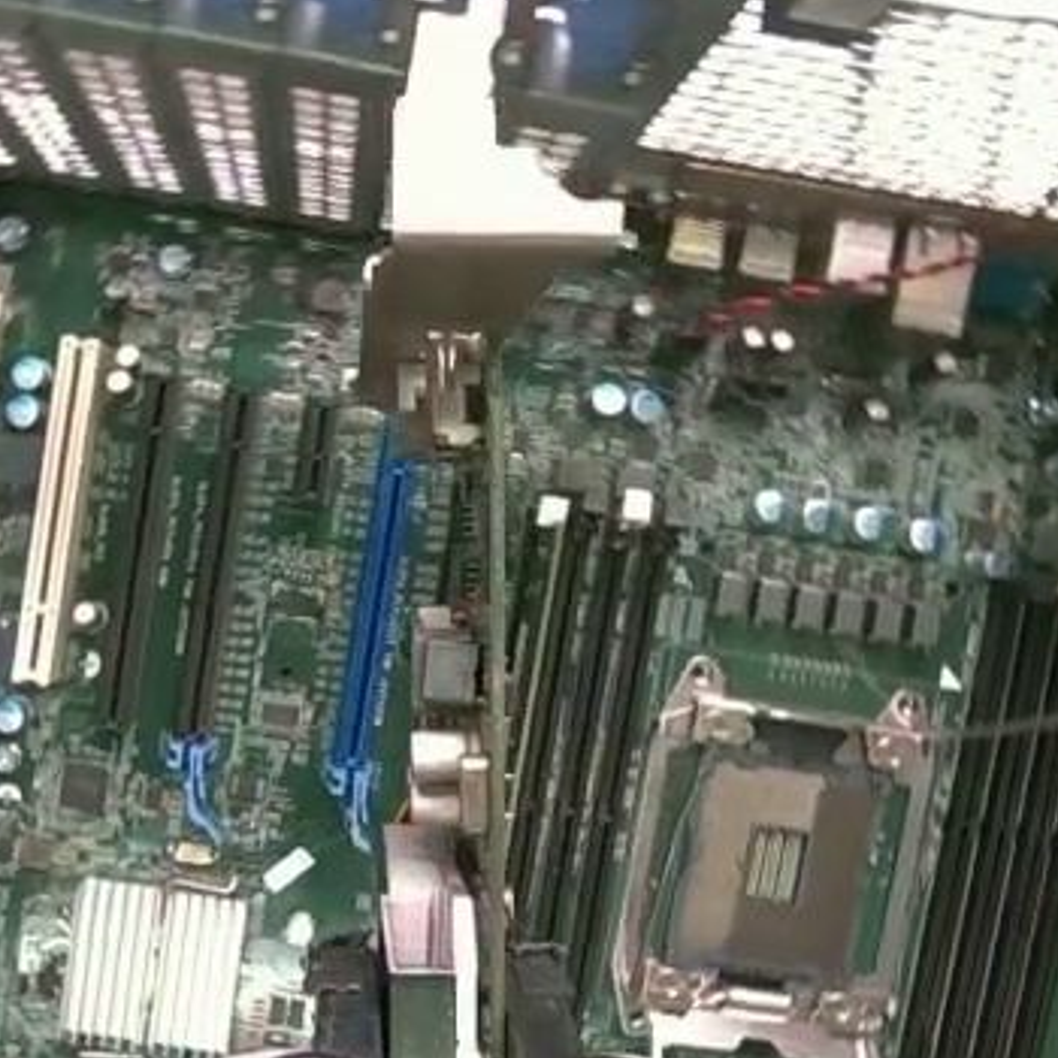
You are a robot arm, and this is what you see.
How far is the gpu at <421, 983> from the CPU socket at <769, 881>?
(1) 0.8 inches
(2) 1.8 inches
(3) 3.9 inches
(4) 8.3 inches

(4) 8.3 inches

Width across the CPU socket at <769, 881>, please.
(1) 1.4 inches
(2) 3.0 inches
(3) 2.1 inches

(2) 3.0 inches

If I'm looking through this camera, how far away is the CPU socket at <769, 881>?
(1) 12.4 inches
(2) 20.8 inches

(1) 12.4 inches

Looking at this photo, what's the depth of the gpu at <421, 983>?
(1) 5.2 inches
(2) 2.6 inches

(1) 5.2 inches

